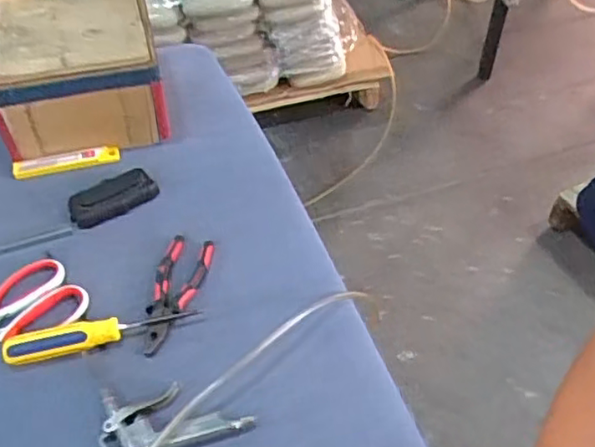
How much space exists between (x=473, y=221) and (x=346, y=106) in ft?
1.940

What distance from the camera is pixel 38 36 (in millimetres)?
838

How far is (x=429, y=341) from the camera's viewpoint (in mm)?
1513

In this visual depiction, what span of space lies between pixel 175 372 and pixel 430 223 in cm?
126.9

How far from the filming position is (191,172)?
84.9 centimetres

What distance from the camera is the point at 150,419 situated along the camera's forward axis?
59.6 cm

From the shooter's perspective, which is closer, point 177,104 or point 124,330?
point 124,330

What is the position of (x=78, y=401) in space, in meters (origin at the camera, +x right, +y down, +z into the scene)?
(-0.215, 0.175, 0.615)

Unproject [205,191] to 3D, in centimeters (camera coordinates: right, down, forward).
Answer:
(-12.3, -4.3, 83.5)

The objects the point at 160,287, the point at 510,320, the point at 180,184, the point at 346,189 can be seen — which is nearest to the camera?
the point at 160,287

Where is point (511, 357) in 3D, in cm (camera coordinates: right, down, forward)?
(52.0, 32.5, 150.8)

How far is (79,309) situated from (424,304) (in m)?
1.052

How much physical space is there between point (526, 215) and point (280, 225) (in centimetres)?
110.8

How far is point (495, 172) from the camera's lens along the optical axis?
180.6cm

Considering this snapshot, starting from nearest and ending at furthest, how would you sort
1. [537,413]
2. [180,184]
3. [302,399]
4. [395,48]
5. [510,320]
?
[302,399], [180,184], [537,413], [510,320], [395,48]

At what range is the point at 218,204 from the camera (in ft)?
2.686

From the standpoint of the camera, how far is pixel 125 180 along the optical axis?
816 millimetres

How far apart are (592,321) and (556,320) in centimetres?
9.7

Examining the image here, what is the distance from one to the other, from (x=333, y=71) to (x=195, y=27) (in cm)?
43.5

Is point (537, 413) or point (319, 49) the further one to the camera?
point (319, 49)

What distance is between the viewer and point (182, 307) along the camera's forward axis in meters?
0.683

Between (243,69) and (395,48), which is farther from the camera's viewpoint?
(395,48)

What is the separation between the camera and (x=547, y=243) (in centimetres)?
167.2
